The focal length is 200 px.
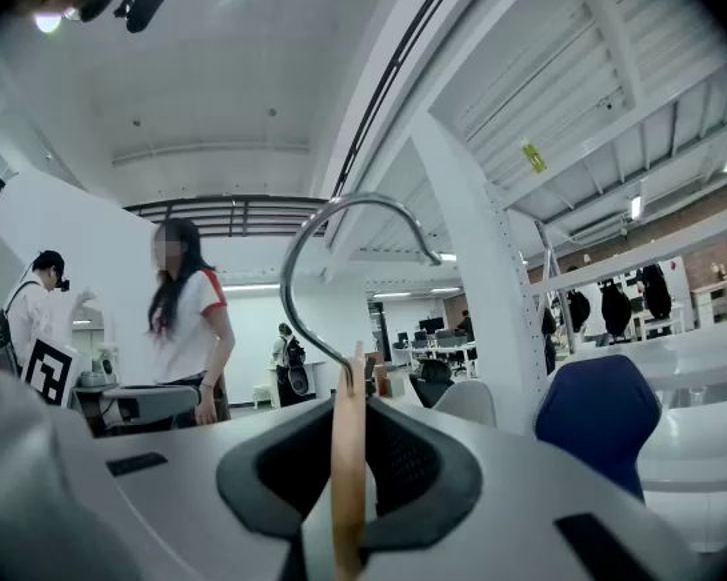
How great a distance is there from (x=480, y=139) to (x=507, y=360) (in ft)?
6.348

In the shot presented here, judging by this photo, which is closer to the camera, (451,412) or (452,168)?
(451,412)

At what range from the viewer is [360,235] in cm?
260.7

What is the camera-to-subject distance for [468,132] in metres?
1.444

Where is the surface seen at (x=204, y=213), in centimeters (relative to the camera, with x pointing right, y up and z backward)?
(-267.8, 135.1, -280.9)

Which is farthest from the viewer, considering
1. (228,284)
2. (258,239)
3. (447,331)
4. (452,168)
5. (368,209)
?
(447,331)

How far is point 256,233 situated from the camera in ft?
9.882

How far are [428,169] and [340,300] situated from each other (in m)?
3.618

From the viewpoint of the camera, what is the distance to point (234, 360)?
3.327m

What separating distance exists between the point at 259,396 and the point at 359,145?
450.5cm

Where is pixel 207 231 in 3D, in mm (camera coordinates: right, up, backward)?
(-2528, 1009, -2752)

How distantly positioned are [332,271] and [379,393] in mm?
2748

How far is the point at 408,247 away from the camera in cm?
374.6

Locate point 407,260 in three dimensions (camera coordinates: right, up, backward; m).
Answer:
(0.864, 0.595, -3.926)

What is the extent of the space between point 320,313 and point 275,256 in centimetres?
153.5

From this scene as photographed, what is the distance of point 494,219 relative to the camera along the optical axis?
868mm

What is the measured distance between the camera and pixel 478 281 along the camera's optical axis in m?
0.883

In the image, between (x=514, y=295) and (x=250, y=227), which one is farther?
(x=250, y=227)

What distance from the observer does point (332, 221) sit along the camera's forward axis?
2817 millimetres

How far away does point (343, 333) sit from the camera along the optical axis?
13.968ft

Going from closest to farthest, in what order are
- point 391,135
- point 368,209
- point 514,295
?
point 514,295, point 391,135, point 368,209

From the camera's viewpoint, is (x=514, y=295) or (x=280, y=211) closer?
(x=514, y=295)

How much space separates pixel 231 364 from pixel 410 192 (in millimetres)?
4121
